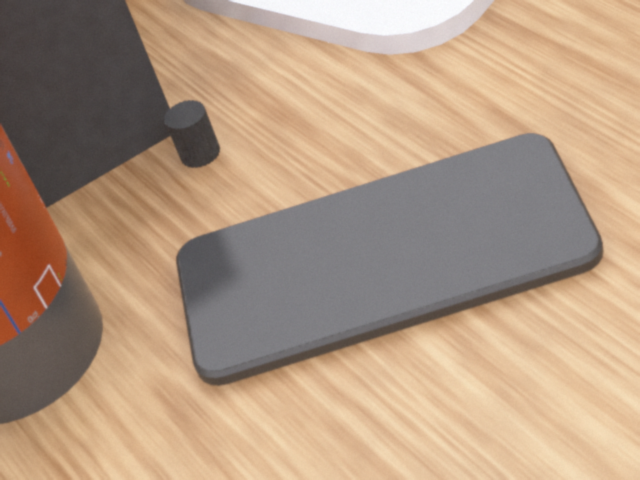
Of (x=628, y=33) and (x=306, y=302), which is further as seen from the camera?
(x=628, y=33)

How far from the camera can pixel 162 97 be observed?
59.3cm

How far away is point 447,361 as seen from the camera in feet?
1.574

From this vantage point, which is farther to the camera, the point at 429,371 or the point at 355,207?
the point at 355,207

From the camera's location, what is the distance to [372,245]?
1.698 feet

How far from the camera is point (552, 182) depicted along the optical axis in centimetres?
51.8

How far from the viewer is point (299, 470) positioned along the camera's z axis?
46.2 centimetres

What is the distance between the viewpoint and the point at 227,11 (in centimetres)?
65.9

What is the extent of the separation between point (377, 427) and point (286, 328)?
0.056 meters

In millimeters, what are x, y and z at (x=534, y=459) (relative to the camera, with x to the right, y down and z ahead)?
(72, 74, 443)

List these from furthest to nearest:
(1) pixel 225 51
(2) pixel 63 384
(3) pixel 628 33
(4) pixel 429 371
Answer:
(1) pixel 225 51 → (3) pixel 628 33 → (2) pixel 63 384 → (4) pixel 429 371

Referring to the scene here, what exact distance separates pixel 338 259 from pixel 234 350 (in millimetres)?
56

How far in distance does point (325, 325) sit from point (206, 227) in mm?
90

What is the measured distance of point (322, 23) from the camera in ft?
2.037

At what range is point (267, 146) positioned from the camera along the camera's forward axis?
0.586 meters

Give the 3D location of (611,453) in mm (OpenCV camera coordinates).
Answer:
(97, 71, 437)

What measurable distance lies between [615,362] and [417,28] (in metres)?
0.205

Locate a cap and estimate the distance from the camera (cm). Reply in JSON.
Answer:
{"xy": [192, 133], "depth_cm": 57.3}
